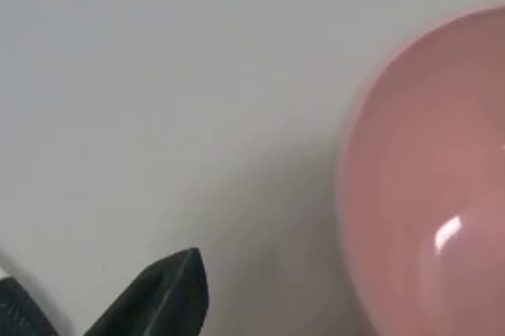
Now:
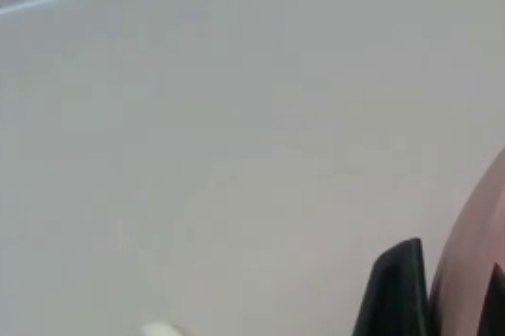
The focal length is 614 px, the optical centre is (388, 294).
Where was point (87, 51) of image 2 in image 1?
out of view
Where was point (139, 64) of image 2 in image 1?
out of view
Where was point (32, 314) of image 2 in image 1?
out of view
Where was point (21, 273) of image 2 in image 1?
out of view
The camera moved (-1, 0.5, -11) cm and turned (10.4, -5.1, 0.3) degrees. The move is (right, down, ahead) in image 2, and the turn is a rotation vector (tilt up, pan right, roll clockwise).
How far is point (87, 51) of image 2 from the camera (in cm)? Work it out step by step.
Same point in image 1: out of view, so can't triangulate
Depth ≈ 45.4 cm
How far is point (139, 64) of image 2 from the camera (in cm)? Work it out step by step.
Same point in image 1: out of view, so can't triangulate
Depth ≈ 45.5 cm
